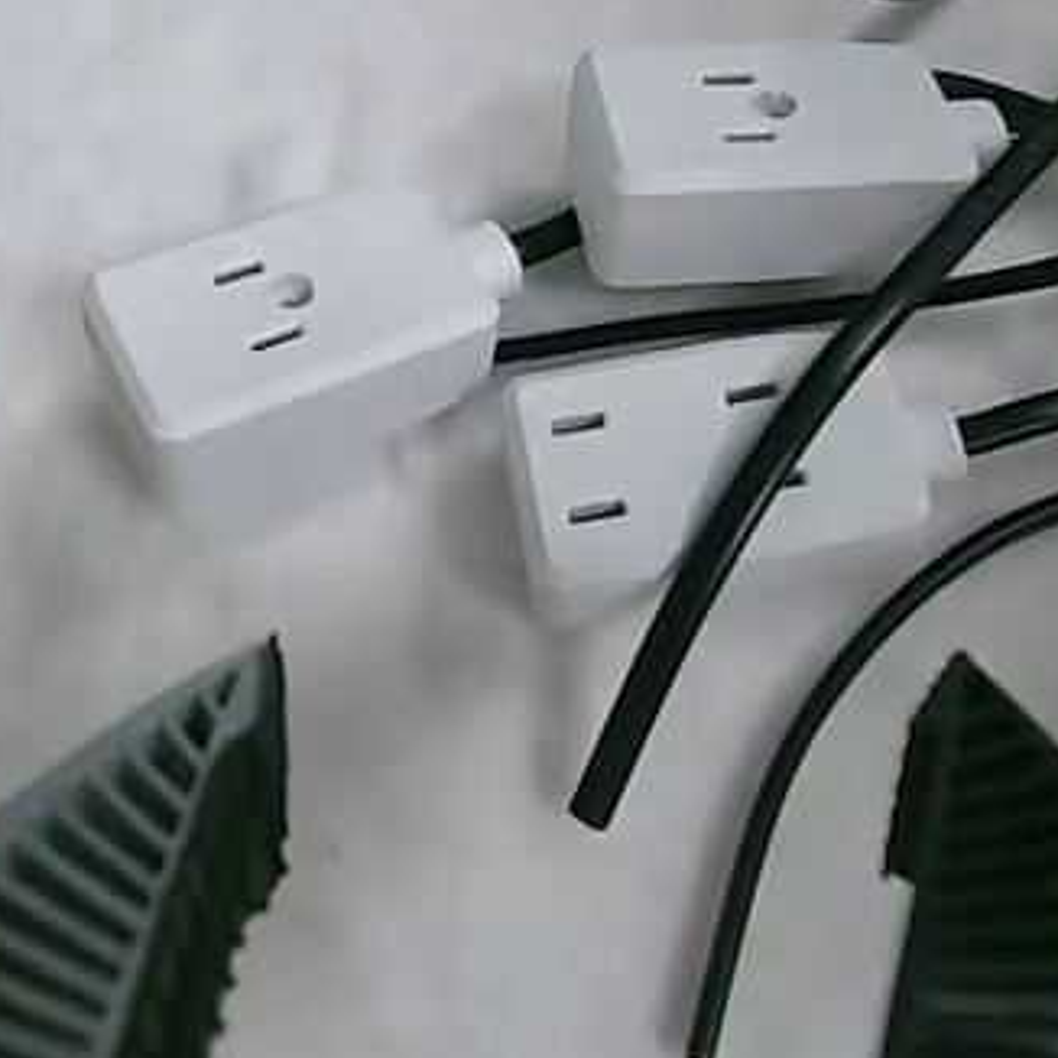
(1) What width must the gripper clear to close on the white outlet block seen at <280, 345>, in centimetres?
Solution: 4.5 centimetres
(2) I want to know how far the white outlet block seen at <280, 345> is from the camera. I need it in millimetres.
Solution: 162 millimetres
